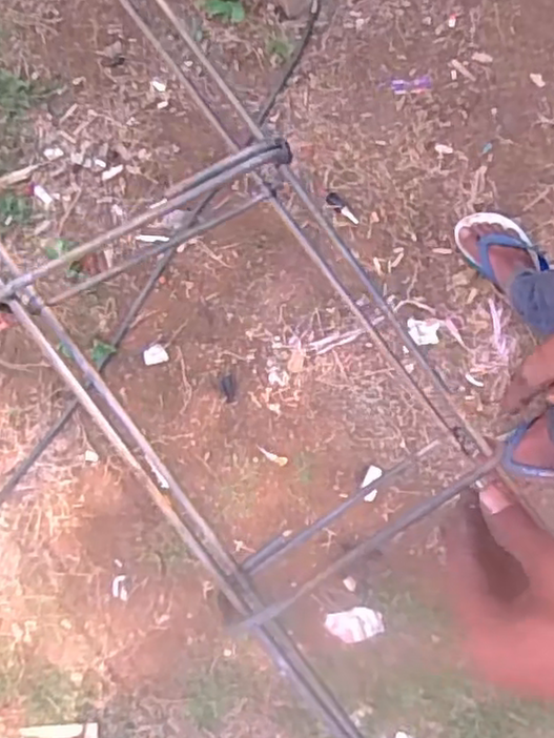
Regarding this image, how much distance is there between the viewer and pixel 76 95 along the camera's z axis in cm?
134.2

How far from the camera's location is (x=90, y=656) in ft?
4.225

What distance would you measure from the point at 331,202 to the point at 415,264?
188 millimetres

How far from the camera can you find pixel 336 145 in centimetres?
128.4

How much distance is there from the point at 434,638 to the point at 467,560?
0.925 metres

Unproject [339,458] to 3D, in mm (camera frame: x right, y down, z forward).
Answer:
(109, 143, 1239)

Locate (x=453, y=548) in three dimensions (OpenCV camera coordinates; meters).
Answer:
(0.095, 0.092, 0.392)

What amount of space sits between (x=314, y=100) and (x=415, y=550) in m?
0.815

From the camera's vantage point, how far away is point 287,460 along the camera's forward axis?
123.8cm

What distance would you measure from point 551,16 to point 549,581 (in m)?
1.261

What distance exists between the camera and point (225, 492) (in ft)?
4.065

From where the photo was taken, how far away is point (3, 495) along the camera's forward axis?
1290 millimetres

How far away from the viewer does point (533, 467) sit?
47.70 inches

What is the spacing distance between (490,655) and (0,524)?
3.595 feet

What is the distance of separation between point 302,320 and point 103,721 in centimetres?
73.4

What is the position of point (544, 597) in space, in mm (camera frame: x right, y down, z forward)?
(131, 108, 358)

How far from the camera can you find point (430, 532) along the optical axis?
1.225 metres

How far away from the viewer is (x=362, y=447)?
123.7cm
